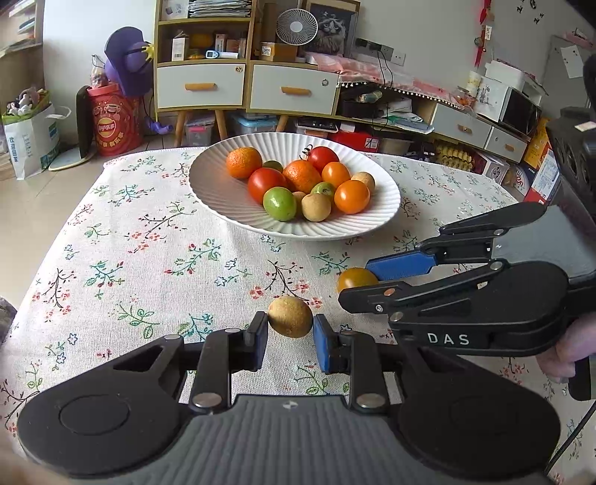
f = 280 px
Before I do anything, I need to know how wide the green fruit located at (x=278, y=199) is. The estimated width of the green fruit located at (x=278, y=199) is 2.8 cm.
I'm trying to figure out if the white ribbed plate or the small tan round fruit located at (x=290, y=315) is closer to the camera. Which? Of the white ribbed plate and the small tan round fruit located at (x=290, y=315), the shallower in depth is the small tan round fruit.
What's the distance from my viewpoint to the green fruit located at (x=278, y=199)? Looking through the camera, the green fruit located at (x=278, y=199) is about 22.7 cm away.
